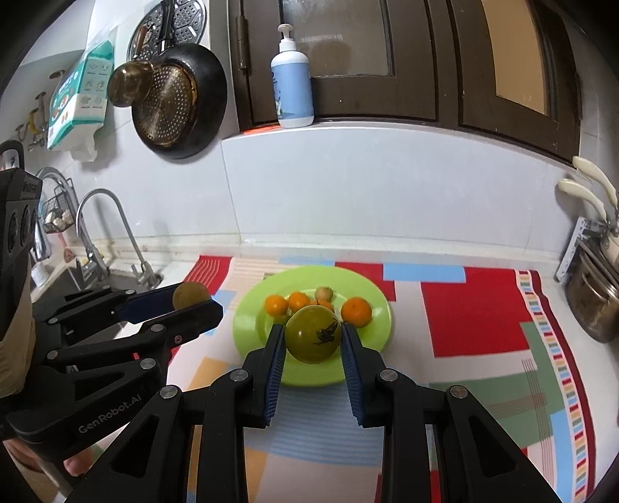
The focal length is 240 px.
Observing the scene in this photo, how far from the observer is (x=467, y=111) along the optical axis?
28.7cm

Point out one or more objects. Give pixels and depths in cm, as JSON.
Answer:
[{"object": "patchwork-cloth kitchen table", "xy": [479, 325], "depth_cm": 28.9}]

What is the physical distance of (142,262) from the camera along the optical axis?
16.86 inches

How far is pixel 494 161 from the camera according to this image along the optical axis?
0.275 meters

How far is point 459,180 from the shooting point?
1.025ft

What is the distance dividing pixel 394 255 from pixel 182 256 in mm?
458

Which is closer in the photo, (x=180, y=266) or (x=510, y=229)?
(x=510, y=229)

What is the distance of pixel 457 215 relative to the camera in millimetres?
348

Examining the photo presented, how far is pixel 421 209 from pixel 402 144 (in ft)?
0.365

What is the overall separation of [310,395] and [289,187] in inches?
12.27

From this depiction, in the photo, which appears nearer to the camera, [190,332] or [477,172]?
[190,332]

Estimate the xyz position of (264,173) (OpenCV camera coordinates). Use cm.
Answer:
(-8.1, -15.5, 37.3)

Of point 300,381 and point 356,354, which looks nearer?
point 356,354

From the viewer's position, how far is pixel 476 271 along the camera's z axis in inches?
14.45

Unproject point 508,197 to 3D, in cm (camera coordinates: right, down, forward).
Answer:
(34.3, -12.1, 30.0)

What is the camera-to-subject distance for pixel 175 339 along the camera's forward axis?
0.357 feet

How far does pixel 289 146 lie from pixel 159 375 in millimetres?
353

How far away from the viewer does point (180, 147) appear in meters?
0.331
